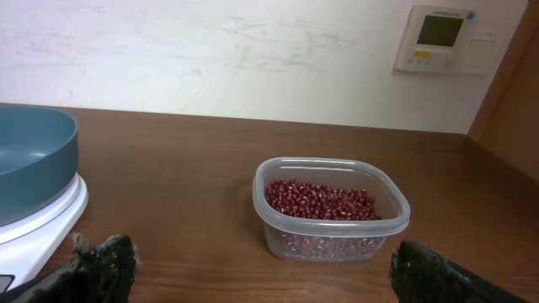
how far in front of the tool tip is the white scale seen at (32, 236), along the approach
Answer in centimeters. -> Looks like 13.1 cm.
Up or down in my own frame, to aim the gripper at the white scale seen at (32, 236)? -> Move down.
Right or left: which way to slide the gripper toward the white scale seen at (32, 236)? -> Hmm, left.
